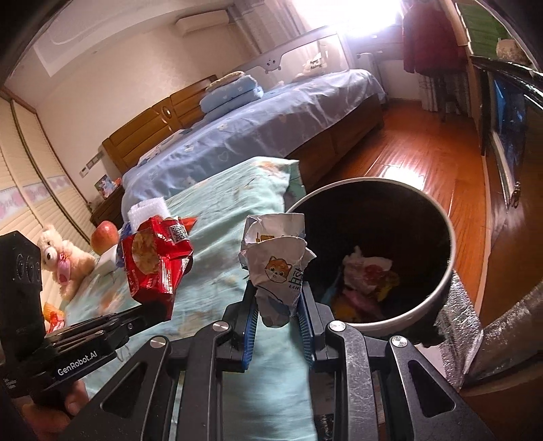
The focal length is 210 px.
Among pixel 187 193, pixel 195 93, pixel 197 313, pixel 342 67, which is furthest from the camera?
pixel 195 93

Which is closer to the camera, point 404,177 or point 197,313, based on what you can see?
point 197,313

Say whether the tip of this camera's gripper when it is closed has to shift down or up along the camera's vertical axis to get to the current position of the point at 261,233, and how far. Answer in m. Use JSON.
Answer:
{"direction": "up", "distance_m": 0.036}

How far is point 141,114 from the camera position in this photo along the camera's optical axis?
1.847 m

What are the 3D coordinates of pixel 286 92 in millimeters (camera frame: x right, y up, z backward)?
(54, 686, -858)

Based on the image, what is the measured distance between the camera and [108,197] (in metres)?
1.682

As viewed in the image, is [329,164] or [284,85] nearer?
[329,164]

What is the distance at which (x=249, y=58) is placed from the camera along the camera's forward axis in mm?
2461

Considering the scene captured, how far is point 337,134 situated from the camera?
1.029 meters

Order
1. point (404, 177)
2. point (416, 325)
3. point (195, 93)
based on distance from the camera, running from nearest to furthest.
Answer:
point (416, 325) < point (404, 177) < point (195, 93)

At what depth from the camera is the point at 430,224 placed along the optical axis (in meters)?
0.194

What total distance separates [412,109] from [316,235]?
7.283 feet

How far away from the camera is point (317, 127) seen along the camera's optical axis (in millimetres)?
890

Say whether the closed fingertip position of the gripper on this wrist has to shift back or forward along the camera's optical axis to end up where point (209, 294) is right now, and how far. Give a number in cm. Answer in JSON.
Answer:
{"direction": "forward", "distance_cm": 6.2}

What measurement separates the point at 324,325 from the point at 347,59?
6.195 ft

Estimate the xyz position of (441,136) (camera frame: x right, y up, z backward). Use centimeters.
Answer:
(120.6, 70.4, -104.4)

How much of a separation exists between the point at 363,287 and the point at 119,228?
239.1 centimetres

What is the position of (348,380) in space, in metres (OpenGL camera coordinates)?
(0.022, -0.045, -0.049)

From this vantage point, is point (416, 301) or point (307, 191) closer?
point (416, 301)

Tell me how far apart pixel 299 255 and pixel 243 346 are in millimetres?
49

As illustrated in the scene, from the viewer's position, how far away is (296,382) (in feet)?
0.397

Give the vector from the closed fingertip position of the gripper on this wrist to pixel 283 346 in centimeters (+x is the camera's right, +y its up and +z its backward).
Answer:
(0.5, -4.9, -1.3)

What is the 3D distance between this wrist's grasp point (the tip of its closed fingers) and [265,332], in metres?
0.045

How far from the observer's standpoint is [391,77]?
1.561 m

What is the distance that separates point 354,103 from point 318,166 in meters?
0.530

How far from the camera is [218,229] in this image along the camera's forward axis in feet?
0.868

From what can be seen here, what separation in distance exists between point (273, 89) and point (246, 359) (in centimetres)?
232.5
